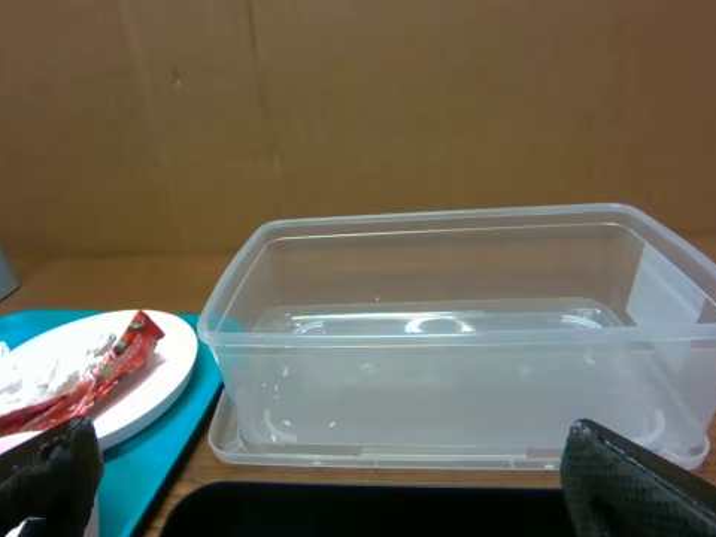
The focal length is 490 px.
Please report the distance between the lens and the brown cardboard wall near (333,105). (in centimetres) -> About 55.7 centimetres from the camera.
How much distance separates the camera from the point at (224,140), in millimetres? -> It's roughly 586 millimetres from the lens.
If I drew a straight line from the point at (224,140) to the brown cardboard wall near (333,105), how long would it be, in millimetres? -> 142 millimetres or so.
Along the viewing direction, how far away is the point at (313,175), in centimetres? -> Looks like 59.9 centimetres.
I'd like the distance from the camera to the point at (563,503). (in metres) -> Around 0.248 metres.
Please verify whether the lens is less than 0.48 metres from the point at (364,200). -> no
